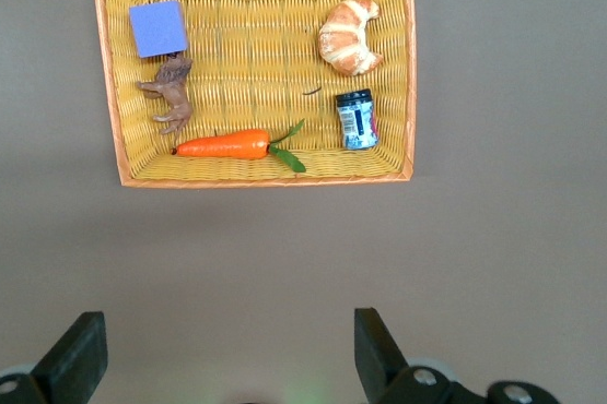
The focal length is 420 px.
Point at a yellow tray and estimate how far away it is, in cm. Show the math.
Position in the image: (112, 63)
Edge pixels: (107, 77), (416, 68)
Size in pixels = sqrt((416 - 107)**2 + (77 - 68)**2) = 309 px
Actual size ~ 39.2 cm
Depth = focal length * actual size / size in pixels = 420 * 39.2 / 309 = 53.3 cm
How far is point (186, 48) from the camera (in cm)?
58.6
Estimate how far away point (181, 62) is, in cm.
56.1
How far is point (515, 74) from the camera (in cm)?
59.9
